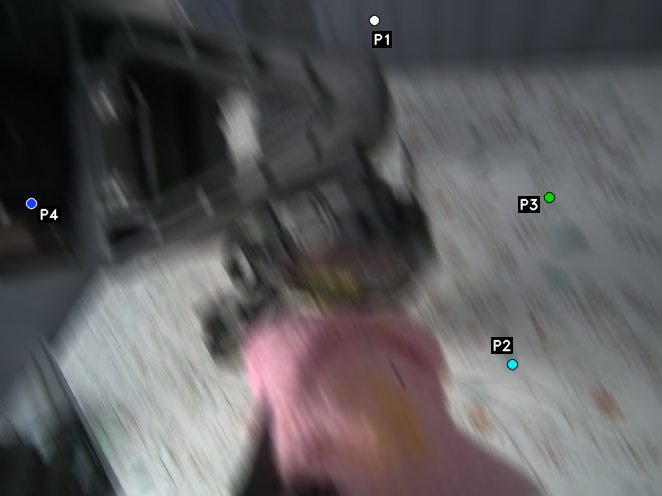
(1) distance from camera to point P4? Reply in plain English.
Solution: I'd estimate 0.064 m.
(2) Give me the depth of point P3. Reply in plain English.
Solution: Roughly 0.333 m from the viewpoint.
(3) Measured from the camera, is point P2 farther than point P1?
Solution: No.
